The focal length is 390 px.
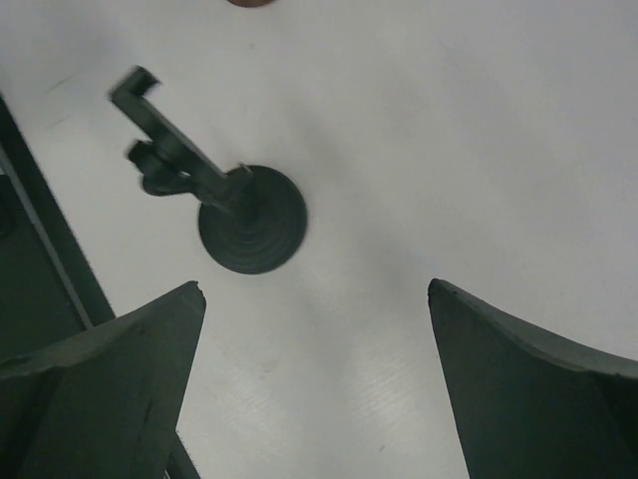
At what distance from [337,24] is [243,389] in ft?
1.31

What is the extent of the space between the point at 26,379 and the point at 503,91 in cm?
45.8

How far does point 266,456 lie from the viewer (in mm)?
376

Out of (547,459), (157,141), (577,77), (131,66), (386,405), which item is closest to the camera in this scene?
(547,459)

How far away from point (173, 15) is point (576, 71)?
445 mm

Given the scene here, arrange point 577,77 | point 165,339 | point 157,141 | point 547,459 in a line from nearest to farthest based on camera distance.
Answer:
point 547,459 → point 165,339 → point 157,141 → point 577,77

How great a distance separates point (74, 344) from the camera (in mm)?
88

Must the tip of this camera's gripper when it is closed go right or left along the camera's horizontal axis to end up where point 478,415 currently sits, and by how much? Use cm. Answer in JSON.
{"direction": "right", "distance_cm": 4.4}

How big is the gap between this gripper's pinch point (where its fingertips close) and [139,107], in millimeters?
129

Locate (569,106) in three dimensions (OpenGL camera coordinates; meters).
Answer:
(0.259, 0.144, -0.400)

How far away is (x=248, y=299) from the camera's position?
39.5 centimetres

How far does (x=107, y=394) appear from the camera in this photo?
83 millimetres

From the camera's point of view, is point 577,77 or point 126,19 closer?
point 577,77

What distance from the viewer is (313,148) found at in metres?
0.41

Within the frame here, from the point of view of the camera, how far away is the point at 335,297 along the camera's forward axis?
1.281 ft

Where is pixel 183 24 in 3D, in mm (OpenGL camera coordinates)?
(-154, 250, -437)

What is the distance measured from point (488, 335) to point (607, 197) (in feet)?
1.27

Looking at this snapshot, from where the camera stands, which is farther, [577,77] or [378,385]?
[577,77]

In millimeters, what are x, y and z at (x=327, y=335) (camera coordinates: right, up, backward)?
(7, -90, -386)

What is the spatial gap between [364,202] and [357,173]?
0.03 metres

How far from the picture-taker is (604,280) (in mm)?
377

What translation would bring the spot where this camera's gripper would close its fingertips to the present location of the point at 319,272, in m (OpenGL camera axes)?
(0.001, -0.011, -0.245)

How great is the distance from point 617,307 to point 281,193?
0.35 metres

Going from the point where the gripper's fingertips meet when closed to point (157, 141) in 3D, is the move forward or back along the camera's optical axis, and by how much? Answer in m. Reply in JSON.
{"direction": "forward", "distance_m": 0.042}

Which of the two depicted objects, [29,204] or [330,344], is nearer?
[330,344]

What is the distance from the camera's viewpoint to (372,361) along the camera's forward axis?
381 mm

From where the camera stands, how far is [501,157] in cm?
39.8
